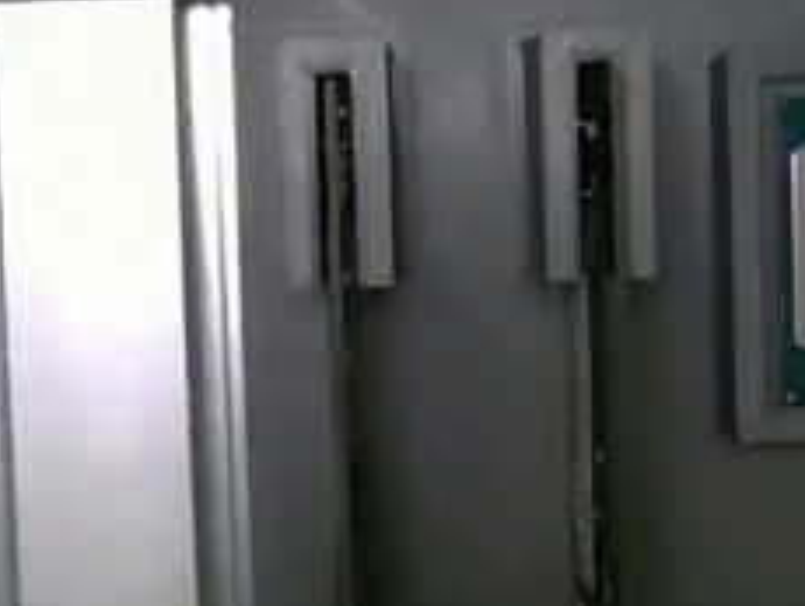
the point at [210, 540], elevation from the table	0.0 centimeters
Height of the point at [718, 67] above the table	1.6 centimeters
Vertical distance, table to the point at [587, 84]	2.9 centimeters
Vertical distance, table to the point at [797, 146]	2.0 centimeters
